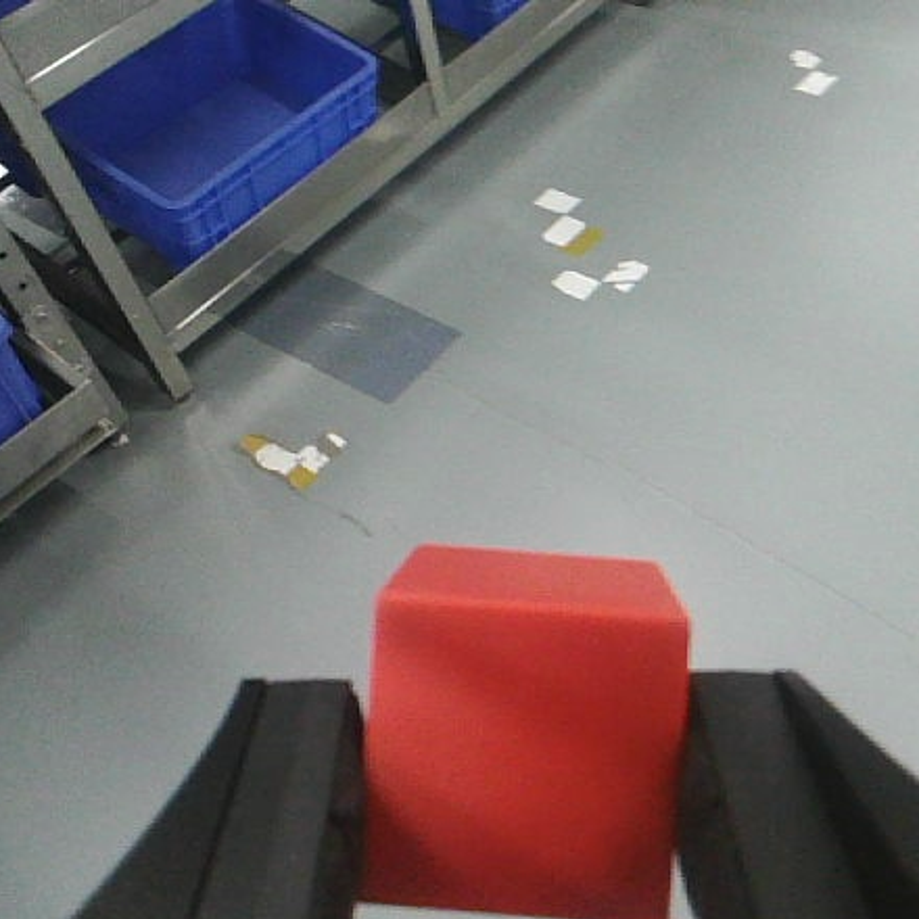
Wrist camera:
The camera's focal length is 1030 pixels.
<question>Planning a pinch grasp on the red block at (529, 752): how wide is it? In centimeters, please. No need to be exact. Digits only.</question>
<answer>3</answer>
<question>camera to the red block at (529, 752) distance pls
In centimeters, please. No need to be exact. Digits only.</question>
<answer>10</answer>
